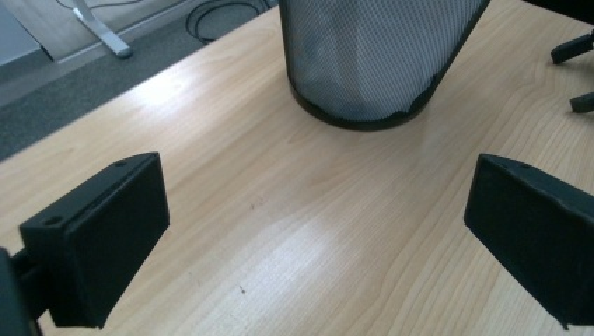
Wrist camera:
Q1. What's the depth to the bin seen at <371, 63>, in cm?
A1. 27.4cm

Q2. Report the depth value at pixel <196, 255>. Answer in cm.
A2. 27.4cm

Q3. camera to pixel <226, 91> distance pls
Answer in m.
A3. 0.387m

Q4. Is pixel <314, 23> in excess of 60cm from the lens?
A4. no

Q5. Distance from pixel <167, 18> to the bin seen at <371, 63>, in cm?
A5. 165.7cm

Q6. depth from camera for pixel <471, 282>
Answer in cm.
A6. 25.9cm

